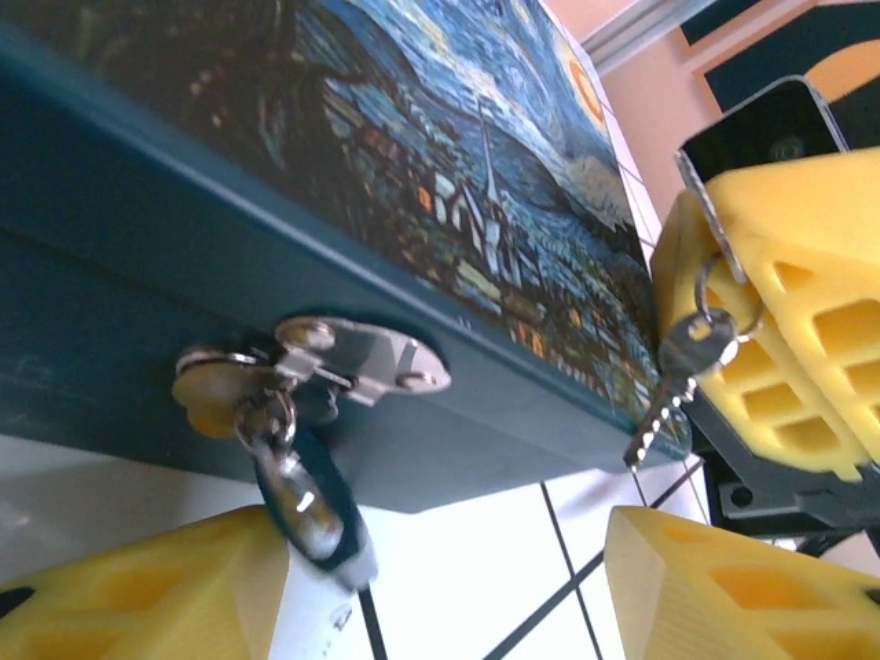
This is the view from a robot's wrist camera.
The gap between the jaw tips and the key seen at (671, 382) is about 4.8 centimetres.
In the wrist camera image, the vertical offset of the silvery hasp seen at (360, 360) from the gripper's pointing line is 4.3 centimetres up.
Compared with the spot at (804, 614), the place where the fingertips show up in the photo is higher.
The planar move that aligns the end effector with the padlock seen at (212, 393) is 2.9 centimetres left and 3.5 centimetres up.
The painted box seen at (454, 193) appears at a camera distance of 6.7 centimetres.
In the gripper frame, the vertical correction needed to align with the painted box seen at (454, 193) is 5.8 centimetres up.
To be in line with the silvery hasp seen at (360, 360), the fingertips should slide 1.0 centimetres left.
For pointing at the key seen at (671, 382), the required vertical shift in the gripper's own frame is up.
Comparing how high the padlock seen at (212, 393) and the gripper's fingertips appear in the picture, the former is higher.
